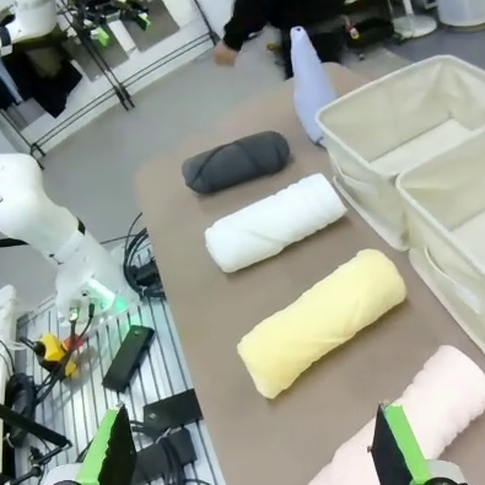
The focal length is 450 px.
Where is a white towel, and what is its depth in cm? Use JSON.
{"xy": [256, 233], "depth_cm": 66.5}
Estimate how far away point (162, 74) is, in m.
3.984
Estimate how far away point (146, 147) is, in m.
3.140
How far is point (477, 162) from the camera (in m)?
0.520
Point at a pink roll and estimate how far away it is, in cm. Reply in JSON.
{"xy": [452, 391], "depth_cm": 40.1}
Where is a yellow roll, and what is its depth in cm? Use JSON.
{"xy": [367, 286], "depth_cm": 51.9}
